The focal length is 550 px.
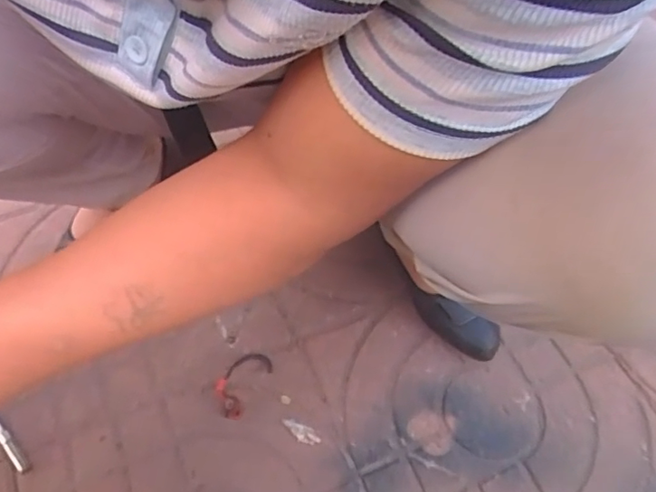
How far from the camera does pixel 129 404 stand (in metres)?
0.547

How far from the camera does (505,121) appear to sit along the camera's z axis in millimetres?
217

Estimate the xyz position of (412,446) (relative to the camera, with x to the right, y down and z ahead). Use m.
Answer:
(0.080, 0.191, 0.521)

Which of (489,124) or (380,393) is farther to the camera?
(380,393)

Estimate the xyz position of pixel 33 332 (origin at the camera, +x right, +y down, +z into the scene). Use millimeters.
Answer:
(-135, 40, 251)

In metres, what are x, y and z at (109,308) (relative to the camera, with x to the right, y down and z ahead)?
(-0.105, 0.030, 0.262)

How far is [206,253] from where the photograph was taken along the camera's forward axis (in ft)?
0.881

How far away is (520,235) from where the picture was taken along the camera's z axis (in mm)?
237

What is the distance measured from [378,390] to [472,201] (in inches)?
13.63

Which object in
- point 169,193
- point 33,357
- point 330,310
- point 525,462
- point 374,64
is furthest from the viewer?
point 330,310

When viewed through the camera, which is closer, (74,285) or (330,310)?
(74,285)

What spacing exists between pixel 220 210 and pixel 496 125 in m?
0.134

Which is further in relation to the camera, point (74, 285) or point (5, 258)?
point (5, 258)

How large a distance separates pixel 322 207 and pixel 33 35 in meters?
0.217

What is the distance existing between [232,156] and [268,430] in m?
0.335

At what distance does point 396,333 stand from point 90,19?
0.423 m

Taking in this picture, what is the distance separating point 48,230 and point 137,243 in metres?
0.465

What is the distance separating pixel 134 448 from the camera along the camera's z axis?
20.68 inches

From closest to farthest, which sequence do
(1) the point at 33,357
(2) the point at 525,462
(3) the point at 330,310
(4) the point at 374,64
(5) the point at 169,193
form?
(4) the point at 374,64 → (1) the point at 33,357 → (5) the point at 169,193 → (2) the point at 525,462 → (3) the point at 330,310

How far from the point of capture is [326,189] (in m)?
0.254

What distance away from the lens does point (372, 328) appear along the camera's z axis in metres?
0.583

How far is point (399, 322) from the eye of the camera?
1.906ft

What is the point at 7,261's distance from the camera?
2.115ft
